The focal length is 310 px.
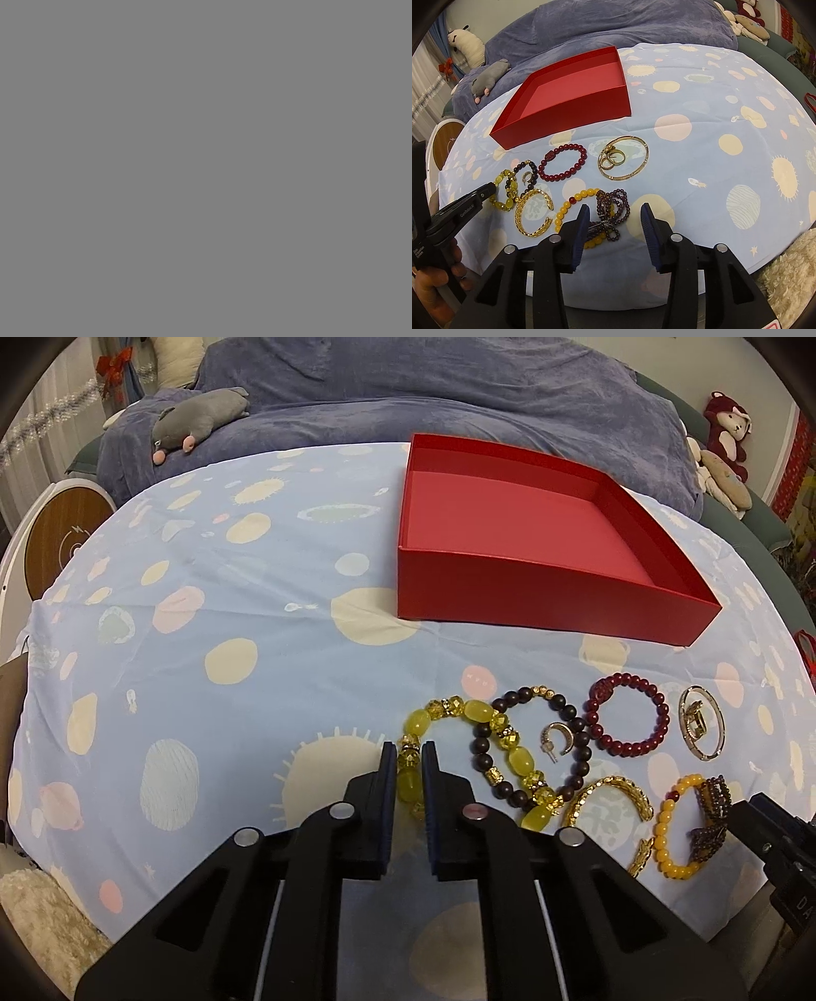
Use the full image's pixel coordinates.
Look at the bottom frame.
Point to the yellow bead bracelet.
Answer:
(520,761)

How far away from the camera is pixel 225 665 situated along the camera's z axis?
0.157m

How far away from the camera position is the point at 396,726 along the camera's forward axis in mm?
144

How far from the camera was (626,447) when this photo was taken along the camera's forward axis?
2.459 ft

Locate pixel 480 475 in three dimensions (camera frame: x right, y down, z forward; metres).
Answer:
(0.084, -0.223, 0.308)

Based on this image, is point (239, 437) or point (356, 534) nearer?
point (356, 534)

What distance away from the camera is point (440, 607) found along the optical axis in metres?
0.172

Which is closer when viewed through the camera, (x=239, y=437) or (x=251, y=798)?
(x=251, y=798)

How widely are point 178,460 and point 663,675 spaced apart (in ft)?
4.003

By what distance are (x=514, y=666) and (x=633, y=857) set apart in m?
0.126

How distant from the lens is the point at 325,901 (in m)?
0.047

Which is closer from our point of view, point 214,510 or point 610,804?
point 610,804

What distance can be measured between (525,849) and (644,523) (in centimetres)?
32.8

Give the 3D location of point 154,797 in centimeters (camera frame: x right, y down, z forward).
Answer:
(-13.0, 6.6, 11.1)

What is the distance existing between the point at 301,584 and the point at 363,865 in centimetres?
17.7

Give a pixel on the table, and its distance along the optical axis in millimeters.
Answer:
[214, 624], 174 millimeters

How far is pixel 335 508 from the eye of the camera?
25.6 centimetres

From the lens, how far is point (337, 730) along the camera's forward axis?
0.141 meters

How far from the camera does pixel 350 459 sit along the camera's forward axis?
0.338 metres
